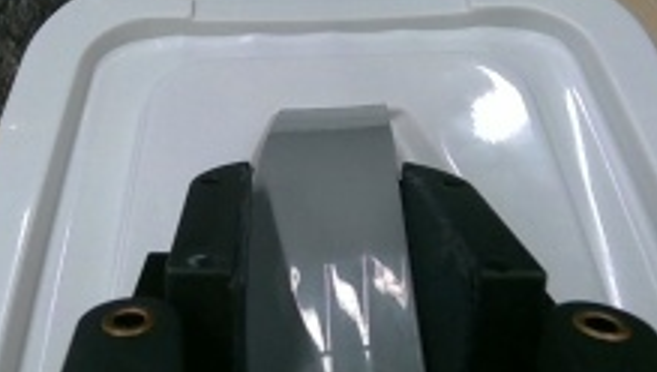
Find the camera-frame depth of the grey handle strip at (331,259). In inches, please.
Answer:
roughly 3.6 inches
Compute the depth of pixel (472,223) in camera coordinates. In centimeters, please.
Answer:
roughly 8.5 centimeters
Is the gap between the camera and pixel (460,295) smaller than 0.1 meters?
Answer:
yes
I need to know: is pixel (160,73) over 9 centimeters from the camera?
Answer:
yes
